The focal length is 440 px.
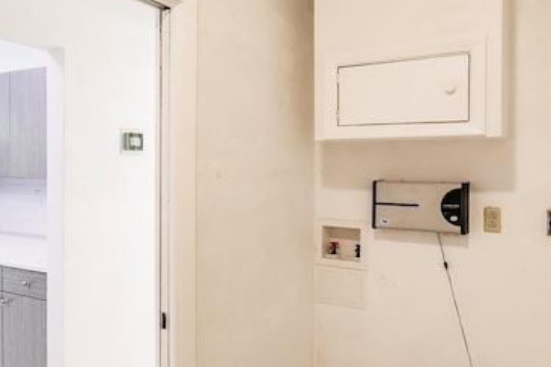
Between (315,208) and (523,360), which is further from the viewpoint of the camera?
(315,208)

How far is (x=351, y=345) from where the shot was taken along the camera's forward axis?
2.29m

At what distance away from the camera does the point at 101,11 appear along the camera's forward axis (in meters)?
2.40

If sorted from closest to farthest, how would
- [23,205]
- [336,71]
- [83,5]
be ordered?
[336,71] → [83,5] → [23,205]

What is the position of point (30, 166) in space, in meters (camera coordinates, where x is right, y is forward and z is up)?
(-1.57, 3.08, 0.12)

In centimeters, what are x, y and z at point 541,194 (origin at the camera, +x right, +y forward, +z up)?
(117, 180, -5)

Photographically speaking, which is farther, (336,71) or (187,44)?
(336,71)

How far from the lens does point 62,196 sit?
8.13ft

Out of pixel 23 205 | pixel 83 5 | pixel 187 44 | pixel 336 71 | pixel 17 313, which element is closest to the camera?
pixel 187 44

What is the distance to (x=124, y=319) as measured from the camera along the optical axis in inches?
112

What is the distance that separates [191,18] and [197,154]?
0.48 metres

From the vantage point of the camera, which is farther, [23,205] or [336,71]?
[23,205]

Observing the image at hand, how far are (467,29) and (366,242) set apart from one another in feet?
3.72

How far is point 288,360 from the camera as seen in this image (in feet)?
7.26

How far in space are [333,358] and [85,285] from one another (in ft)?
4.69

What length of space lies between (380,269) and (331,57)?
1075 mm

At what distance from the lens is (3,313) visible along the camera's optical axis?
114 inches

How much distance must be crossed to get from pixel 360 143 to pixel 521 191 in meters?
0.79

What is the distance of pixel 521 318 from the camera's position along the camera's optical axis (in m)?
1.86

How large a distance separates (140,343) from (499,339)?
7.02 feet

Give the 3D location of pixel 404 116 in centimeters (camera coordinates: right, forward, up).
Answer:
(53, 172, 27)

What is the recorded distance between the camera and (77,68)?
8.24ft

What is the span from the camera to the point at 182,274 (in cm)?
162
